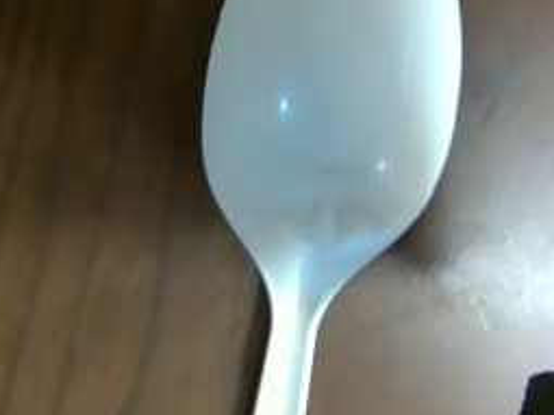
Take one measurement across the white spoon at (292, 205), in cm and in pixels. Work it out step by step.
True span ~ 3.3 cm
Endpoints: (218, 205), (426, 205)
Span in pixels = 426 - 218 = 208 px
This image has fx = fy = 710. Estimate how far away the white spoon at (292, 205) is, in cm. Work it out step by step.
Depth = focal length * true span / span in pixels = 710 * 3.3 / 208 = 11.3 cm
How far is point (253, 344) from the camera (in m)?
0.124
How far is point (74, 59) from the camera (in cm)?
11.0
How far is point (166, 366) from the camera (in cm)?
12.8
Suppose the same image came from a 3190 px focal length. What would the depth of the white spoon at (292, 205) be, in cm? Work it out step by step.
Depth = focal length * true span / span in pixels = 3190 * 3.3 / 208 = 50.6 cm
